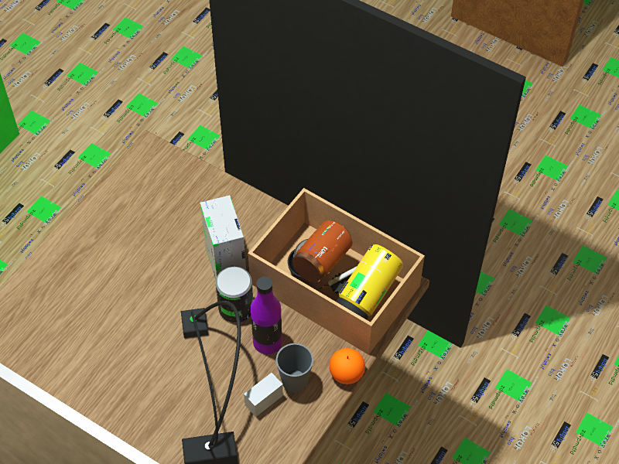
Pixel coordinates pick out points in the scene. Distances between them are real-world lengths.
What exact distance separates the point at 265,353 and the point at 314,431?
198 mm

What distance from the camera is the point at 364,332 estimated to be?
2.369 meters

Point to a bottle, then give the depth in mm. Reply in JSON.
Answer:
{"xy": [266, 319], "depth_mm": 2311}

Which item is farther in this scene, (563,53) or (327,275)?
(563,53)

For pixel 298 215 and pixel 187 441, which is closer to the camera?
pixel 187 441

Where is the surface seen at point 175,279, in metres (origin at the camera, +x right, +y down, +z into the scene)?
(-0.286, 0.101, 2.528)

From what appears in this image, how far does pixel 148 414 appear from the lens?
2353 millimetres

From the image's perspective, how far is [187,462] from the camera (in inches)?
88.67

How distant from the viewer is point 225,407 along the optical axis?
2228 mm

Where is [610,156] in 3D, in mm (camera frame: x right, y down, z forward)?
(926, -232, 3654)

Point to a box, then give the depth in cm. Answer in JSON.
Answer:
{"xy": [222, 234], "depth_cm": 238.3}

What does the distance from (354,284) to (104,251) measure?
1.878ft

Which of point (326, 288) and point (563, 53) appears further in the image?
point (563, 53)

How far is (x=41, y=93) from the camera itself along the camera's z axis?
3785 millimetres

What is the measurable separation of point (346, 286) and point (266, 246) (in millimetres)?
207

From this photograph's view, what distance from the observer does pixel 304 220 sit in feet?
8.536

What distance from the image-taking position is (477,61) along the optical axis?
2.393 m

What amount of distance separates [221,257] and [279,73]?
23.22 inches

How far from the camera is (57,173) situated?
3609 millimetres
